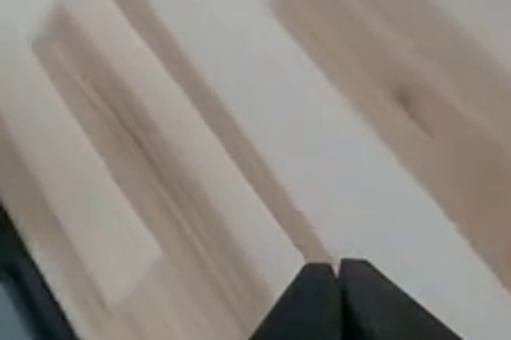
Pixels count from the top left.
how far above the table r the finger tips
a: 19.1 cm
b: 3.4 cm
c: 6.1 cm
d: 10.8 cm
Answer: d
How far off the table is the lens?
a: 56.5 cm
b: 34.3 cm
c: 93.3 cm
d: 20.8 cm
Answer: d
